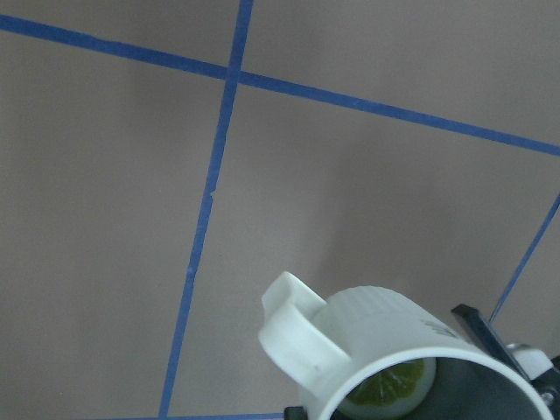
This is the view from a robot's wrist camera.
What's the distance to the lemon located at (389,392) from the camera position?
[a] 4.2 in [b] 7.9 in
[b] 7.9 in
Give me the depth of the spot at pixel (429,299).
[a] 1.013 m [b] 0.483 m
[b] 0.483 m
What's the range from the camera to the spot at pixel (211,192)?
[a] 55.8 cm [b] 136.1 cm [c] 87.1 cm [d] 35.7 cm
[d] 35.7 cm
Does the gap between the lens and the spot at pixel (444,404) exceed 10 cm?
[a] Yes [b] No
[a] Yes
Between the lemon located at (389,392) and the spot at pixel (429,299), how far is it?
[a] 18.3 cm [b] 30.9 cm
[b] 30.9 cm
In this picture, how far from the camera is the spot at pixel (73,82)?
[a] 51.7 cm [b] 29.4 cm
[b] 29.4 cm
